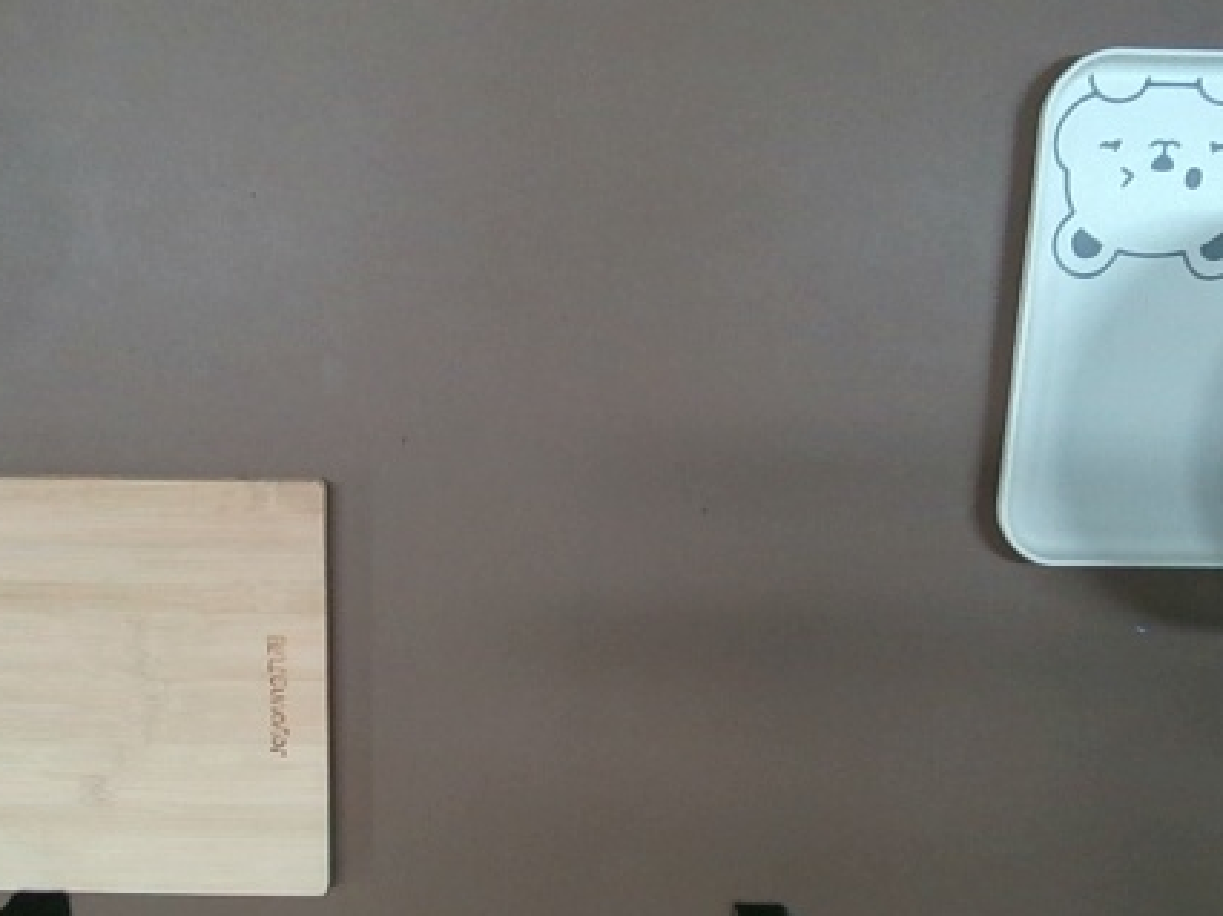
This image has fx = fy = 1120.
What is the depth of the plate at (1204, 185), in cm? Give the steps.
True size ≈ 26.6 cm
Edge pixels: (1167, 564), (1222, 53)
Size in pixels = sqrt((1222 - 1167)^2 + (564 - 53)^2) = 514 px
Distance = focal length * true size / size in pixels = 1120 * 26.6 / 514 = 58.0 cm
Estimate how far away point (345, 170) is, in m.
0.567
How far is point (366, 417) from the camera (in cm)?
59.2
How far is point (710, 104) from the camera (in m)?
0.564
